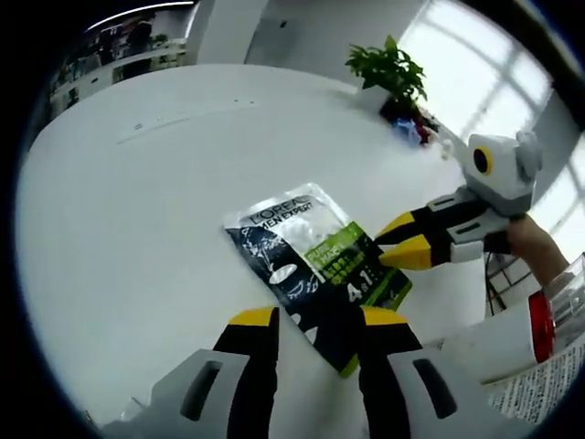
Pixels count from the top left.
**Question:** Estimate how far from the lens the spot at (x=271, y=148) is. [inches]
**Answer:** 9.3 inches.

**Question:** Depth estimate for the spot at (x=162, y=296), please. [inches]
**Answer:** 3.7 inches.

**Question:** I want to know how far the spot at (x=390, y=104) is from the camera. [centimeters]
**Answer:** 70.2 centimeters.

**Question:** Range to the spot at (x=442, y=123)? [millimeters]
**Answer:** 1530 millimeters.

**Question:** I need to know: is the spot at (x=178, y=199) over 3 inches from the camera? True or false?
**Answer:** True.

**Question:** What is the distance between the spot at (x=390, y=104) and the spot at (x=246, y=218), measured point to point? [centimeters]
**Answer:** 87.1 centimeters.

